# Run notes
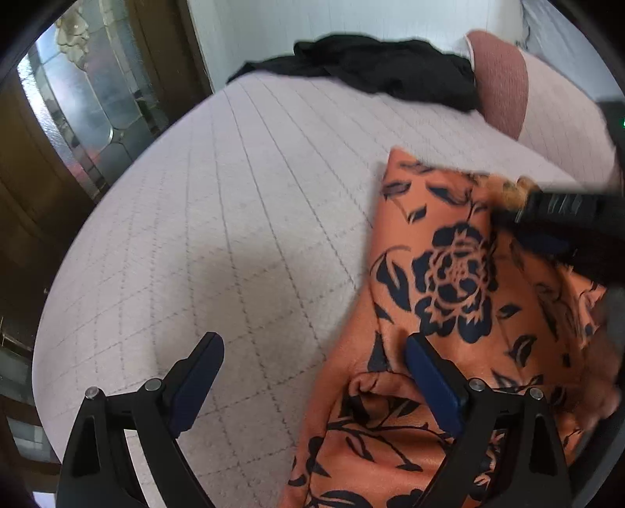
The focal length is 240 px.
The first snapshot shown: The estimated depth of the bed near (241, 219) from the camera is 185 millimetres.
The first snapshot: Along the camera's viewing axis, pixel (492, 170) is 209 millimetres out.
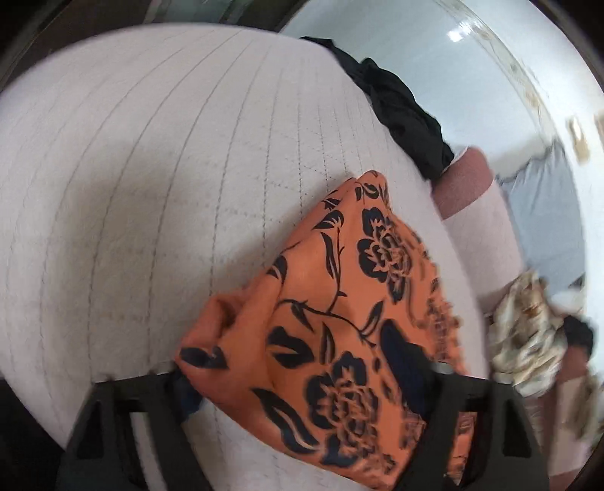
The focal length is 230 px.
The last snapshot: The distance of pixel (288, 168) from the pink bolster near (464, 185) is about 556 millimetres.
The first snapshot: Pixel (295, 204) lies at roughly 187 millimetres from the camera.
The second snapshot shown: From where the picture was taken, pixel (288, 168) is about 185 millimetres away.
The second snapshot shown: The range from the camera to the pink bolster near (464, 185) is 485 millimetres.
